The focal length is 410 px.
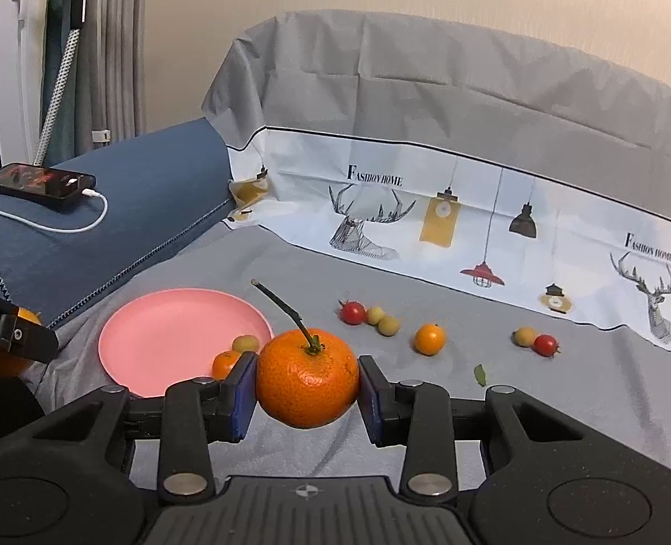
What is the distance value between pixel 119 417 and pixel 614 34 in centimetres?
108.1

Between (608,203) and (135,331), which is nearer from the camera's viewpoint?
(135,331)

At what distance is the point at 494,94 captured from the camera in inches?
27.28

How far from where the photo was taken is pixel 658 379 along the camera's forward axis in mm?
461

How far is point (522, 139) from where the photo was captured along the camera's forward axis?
70.7 centimetres

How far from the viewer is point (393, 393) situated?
106 mm

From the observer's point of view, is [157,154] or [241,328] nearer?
[241,328]

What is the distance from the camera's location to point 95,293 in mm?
461

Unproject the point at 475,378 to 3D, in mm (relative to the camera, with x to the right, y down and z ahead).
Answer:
(170, 127, 470)

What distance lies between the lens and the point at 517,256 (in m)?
0.72

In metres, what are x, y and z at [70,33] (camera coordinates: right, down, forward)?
(-0.567, -0.521, 0.656)

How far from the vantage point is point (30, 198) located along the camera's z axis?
388mm

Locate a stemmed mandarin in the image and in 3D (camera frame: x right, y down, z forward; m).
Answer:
[308,377], at (-0.008, 0.031, 0.122)

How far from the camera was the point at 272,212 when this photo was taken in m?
0.80

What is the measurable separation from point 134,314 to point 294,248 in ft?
1.00

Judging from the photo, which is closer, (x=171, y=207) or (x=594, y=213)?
(x=171, y=207)

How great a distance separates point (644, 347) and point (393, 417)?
65.2 cm

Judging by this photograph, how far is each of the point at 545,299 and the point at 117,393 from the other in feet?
2.26
